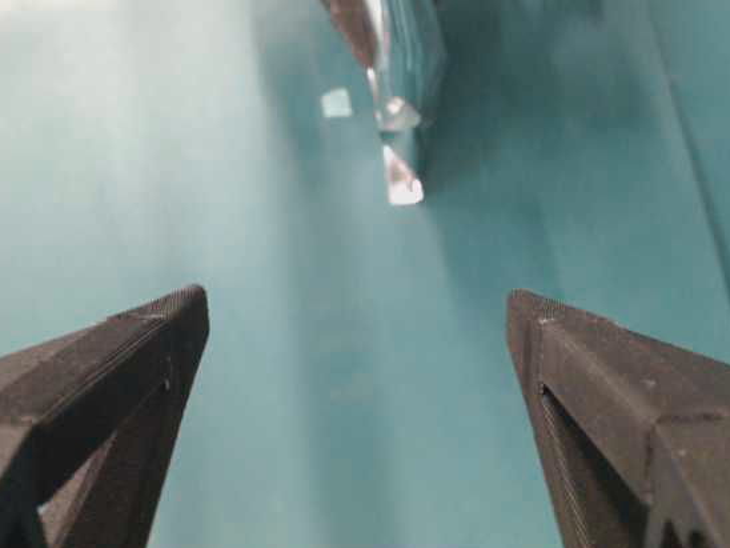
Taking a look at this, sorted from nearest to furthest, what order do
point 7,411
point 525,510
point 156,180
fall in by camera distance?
point 7,411 < point 525,510 < point 156,180

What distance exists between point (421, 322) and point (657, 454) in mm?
286

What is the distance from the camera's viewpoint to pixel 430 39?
0.275 metres

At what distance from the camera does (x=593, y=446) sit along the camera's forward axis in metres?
0.125

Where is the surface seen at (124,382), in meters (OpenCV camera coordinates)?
(-0.032, 0.014, 0.115)

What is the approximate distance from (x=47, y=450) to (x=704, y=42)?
0.374m

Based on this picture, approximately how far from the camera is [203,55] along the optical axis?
0.408 meters

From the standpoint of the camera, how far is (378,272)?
38.0 centimetres

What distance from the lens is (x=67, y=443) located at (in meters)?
0.099

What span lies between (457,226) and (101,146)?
16.8 cm

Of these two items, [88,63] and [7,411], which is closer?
[7,411]

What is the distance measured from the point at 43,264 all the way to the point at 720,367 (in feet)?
1.117

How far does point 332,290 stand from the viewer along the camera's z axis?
37.9cm

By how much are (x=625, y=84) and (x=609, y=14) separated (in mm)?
35

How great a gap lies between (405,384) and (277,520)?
0.254 ft

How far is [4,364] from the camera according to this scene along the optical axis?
0.110 meters

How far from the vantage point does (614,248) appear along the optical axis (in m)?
0.375

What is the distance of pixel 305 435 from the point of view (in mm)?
366

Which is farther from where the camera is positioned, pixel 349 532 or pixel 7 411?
pixel 349 532

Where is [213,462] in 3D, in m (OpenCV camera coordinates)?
(-0.064, 0.079, 0.366)

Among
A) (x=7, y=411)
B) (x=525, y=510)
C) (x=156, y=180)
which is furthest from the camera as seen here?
(x=156, y=180)

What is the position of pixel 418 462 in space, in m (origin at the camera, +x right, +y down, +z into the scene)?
(0.023, 0.078, 0.361)

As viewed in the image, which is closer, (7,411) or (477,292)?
(7,411)
